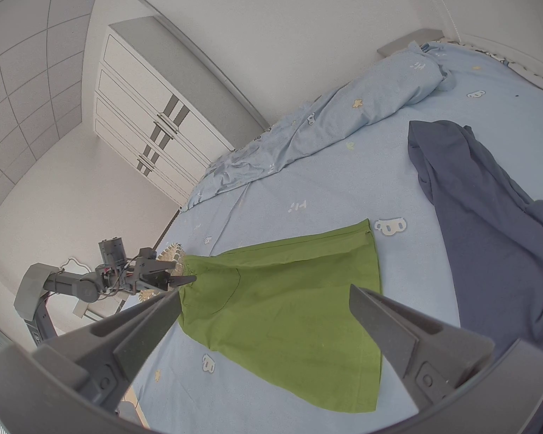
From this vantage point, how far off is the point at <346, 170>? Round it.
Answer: Approx. 41 cm
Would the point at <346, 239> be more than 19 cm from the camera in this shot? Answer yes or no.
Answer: Yes
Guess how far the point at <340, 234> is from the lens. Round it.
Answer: Approx. 31 cm
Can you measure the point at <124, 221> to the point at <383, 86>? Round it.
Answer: Approx. 400 cm
